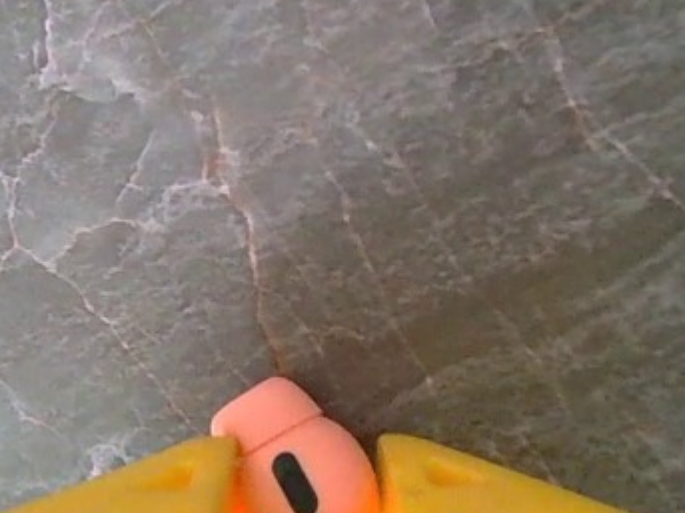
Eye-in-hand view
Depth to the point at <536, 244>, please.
About 8 cm
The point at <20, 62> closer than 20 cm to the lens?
Yes
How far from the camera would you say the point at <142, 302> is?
About 10 cm
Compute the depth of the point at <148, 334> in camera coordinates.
About 10 cm
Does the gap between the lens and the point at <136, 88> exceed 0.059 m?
Yes
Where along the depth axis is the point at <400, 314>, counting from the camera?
About 9 cm
